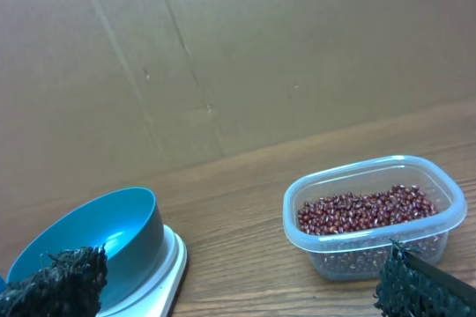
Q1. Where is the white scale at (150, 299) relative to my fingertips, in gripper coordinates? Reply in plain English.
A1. Measured from the fingertips in gripper coordinates, the white scale at (150, 299) lies 10.8 cm left, 20.3 cm down and 14.8 cm forward.

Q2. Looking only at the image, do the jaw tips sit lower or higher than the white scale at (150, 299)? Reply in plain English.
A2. The jaw tips are higher in the image.

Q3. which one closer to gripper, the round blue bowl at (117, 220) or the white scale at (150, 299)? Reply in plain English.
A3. That's the white scale.

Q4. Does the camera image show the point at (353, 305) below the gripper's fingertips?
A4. Yes.

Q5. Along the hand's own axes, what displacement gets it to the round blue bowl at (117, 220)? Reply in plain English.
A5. Move the gripper 18.6 cm left, 17.9 cm down and 25.8 cm forward.

